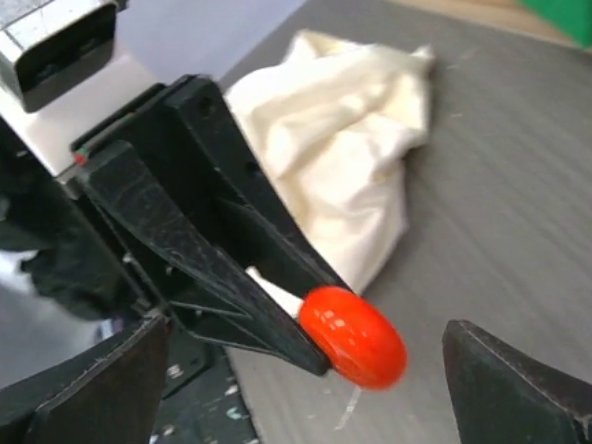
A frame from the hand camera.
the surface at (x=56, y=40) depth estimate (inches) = 7.0
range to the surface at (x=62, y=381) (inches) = 3.8
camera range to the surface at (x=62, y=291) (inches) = 16.9
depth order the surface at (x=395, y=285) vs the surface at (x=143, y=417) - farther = surface at (x=395, y=285)
